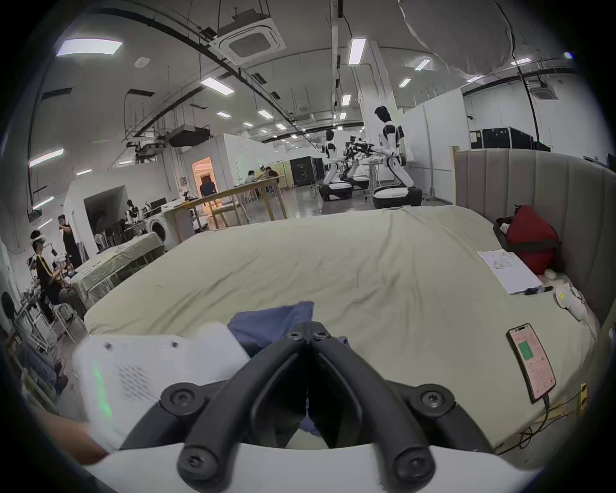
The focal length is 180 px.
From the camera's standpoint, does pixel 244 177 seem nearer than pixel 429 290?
No

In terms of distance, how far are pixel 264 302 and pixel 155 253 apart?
2.190 m

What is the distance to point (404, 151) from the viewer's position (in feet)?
8.861

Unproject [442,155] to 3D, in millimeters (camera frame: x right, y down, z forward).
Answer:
(2149, -1461, 2145)

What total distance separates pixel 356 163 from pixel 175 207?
4334mm

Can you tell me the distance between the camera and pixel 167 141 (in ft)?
16.743

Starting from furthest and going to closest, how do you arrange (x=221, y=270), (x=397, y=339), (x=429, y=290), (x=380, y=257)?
(x=221, y=270)
(x=380, y=257)
(x=429, y=290)
(x=397, y=339)

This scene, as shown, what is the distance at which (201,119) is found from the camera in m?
6.199

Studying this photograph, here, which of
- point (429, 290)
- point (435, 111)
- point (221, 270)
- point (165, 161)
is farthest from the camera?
point (165, 161)

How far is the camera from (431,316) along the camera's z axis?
29.2cm

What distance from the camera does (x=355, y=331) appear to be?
0.311 meters

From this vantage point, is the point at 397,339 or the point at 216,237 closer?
the point at 397,339

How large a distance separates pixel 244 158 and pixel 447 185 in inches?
297.15

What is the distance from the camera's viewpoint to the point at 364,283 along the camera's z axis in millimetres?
437

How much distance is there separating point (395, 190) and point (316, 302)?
7.671 ft

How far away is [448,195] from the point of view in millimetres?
2306

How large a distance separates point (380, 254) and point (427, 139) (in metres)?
3.237

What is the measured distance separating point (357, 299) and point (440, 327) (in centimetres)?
18.8

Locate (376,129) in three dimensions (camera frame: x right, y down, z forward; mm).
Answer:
(2130, -3661, 4676)

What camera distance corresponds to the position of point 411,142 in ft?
9.600

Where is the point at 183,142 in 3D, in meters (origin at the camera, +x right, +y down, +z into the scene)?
(-4.878, -4.071, 5.265)

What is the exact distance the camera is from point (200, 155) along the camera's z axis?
626.9 cm

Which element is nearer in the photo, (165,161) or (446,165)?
(446,165)
